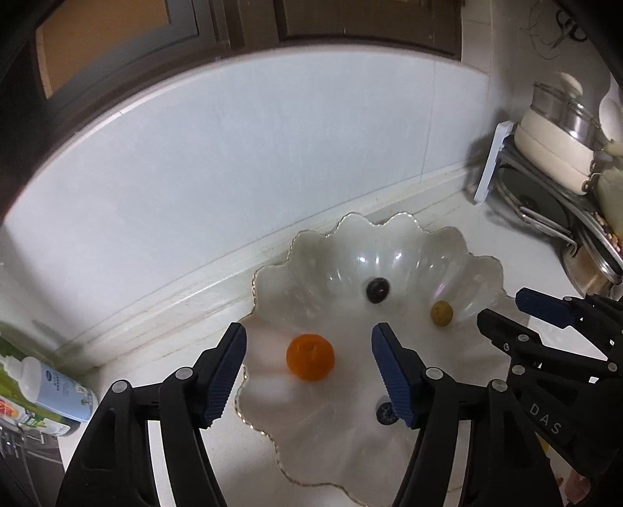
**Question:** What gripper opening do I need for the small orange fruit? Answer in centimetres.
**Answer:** 4.5

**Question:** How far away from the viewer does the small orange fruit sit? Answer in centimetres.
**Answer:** 19.9

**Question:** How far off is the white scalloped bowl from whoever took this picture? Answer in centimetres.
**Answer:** 26.5

